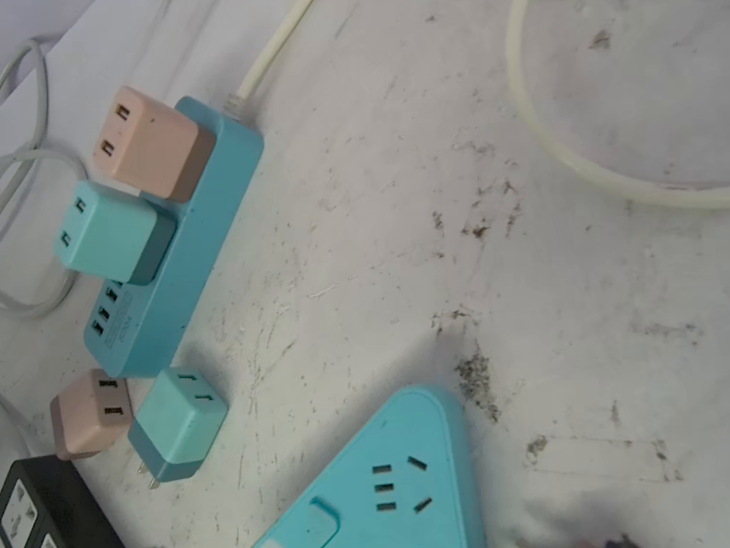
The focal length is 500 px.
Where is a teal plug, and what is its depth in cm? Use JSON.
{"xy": [113, 238], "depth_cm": 25.4}
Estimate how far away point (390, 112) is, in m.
0.253
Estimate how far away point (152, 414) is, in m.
0.275
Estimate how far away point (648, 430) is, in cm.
17.7
